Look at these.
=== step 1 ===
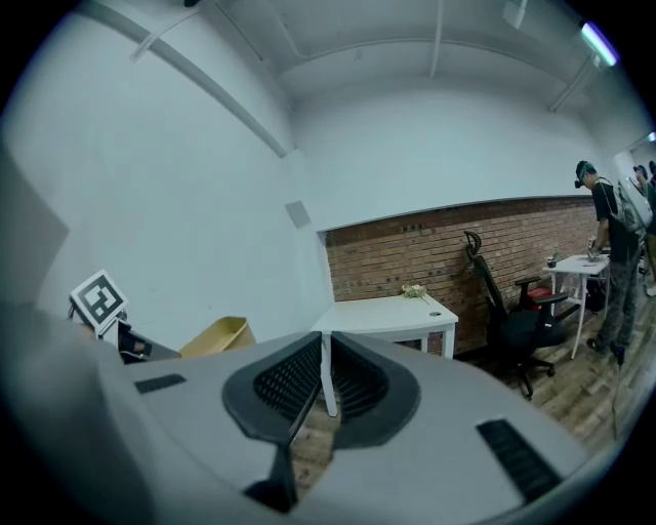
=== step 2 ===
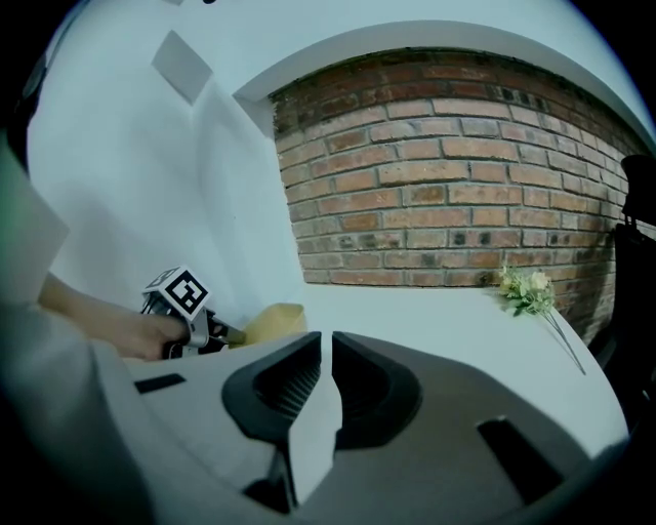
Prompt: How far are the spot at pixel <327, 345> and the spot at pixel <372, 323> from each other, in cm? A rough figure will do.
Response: 12

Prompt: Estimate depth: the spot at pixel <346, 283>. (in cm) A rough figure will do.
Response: 53

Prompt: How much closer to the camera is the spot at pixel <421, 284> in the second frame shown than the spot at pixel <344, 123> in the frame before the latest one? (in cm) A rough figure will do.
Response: 79

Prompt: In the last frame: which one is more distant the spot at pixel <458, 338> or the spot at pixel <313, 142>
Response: spot at pixel <313, 142>

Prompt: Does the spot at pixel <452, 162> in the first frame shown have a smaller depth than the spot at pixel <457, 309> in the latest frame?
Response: No.

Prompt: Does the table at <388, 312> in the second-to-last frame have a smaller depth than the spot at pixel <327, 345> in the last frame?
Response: No.

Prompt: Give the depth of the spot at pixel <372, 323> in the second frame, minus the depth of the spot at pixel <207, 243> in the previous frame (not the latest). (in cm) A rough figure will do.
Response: -20

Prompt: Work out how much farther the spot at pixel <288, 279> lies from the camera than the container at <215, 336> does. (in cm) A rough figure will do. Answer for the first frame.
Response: 85

